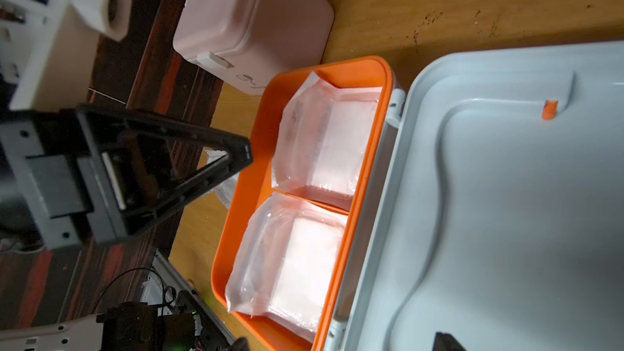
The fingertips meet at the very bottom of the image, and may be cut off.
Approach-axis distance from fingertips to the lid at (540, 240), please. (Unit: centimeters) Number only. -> 5.7
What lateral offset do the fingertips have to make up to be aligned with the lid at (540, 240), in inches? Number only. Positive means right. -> 4.3
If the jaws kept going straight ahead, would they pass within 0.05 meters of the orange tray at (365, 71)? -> no
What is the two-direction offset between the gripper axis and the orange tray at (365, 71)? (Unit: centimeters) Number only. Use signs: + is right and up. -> 2.0, 7.9
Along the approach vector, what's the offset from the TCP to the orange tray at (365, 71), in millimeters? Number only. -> 162
